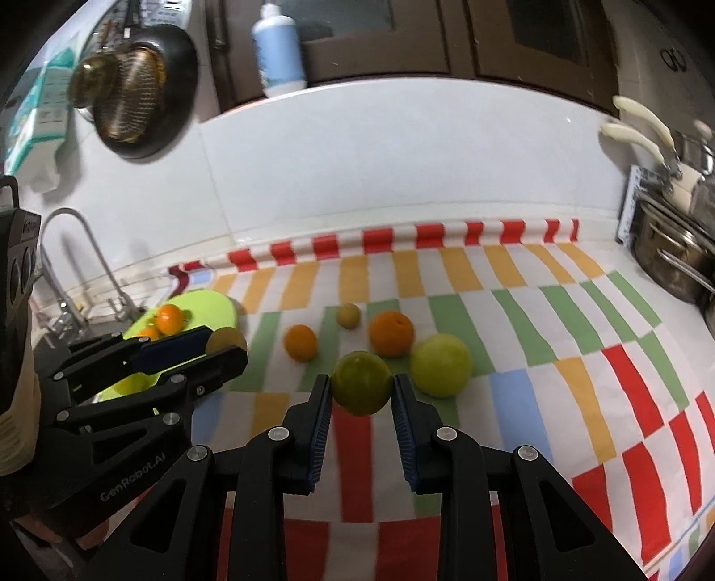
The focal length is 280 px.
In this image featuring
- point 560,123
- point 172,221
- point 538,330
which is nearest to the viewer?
point 538,330

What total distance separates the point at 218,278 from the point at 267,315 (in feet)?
0.55

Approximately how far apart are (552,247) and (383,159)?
0.30 m

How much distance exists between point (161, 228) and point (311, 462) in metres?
0.49

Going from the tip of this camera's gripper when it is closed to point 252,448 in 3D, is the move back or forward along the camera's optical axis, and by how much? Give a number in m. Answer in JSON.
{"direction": "back", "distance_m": 0.064}

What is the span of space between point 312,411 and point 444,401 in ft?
0.49

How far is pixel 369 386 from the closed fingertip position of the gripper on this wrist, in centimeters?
2.0

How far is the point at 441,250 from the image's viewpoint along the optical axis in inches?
15.05

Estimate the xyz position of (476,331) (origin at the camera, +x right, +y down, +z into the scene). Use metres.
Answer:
(0.114, 0.024, 0.257)

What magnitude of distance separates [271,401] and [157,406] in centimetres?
14.8

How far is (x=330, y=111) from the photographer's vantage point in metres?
0.29

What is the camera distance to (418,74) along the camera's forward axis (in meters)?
0.30

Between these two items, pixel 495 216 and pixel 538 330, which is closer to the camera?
pixel 538 330

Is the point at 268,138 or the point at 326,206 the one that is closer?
the point at 268,138

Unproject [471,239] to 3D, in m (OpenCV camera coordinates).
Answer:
(0.163, -0.101, 0.380)

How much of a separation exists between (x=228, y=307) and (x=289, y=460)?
0.28 metres

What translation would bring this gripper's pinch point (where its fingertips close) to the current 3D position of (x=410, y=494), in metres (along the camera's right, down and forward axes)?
(0.031, 0.089, 0.022)

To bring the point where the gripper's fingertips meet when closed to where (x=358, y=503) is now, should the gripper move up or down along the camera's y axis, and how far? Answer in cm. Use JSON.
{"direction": "down", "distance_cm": 9.5}

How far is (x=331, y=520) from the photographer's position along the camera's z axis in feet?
0.47

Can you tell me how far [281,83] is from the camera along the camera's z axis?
10.38 inches

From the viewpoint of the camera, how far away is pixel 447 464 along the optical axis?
6.4cm

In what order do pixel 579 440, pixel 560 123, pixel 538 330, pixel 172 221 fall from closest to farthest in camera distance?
pixel 579 440 < pixel 538 330 < pixel 560 123 < pixel 172 221

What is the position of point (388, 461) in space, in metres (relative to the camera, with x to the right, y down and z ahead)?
(0.019, 0.109, 0.173)

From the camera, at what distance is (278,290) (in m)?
0.36

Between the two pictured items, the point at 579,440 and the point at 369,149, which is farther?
the point at 369,149

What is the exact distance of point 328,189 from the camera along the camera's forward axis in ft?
1.18

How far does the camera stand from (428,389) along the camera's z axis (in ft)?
0.66
